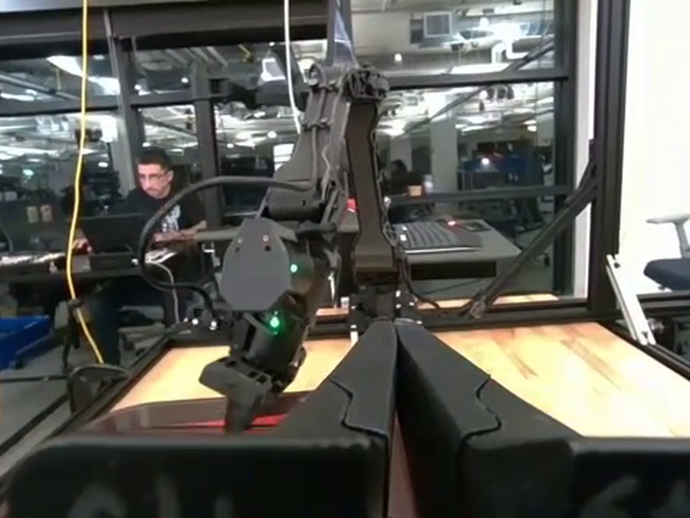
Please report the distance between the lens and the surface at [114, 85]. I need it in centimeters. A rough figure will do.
332 centimeters

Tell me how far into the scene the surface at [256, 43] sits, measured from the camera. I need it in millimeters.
3195 millimeters

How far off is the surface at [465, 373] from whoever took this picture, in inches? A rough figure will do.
3 inches

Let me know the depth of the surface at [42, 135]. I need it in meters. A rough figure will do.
3.52 meters

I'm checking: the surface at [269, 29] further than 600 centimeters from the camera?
no

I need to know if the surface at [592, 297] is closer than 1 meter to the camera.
yes

